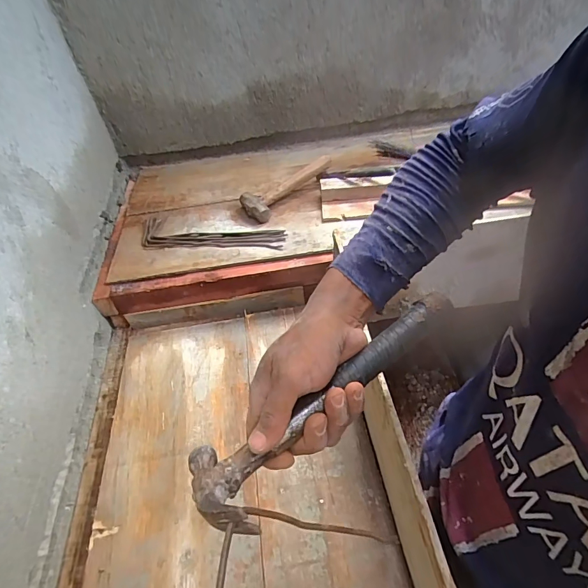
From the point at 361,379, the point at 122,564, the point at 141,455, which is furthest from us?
the point at 141,455

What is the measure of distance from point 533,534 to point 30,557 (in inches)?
23.30

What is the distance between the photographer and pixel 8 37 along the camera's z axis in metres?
0.635

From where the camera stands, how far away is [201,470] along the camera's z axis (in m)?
0.328

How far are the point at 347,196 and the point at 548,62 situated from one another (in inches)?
23.97

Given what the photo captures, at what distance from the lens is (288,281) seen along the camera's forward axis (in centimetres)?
81.7

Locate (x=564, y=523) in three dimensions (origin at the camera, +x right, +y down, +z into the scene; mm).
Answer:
(178, 151, 260)

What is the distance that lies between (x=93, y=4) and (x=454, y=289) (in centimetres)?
96.0

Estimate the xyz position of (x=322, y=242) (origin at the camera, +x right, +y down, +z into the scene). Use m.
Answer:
(0.058, -0.106, 0.818)

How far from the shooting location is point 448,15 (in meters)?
0.877

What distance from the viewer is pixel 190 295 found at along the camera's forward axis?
81.5 cm

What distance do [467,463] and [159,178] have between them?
97.3cm

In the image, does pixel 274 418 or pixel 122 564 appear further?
pixel 122 564

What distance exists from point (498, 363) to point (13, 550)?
603 mm

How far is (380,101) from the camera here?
1.019 metres

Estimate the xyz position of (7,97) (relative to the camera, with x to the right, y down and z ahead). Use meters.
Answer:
(-0.449, -0.308, 0.623)

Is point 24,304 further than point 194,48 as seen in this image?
No

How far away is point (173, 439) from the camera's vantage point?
678 millimetres

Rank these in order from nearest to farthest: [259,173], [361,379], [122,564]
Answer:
[361,379]
[122,564]
[259,173]

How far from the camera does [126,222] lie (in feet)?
3.082

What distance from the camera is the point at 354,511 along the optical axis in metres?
0.578

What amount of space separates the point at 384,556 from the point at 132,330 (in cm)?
62.8

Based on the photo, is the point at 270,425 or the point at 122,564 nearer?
the point at 270,425
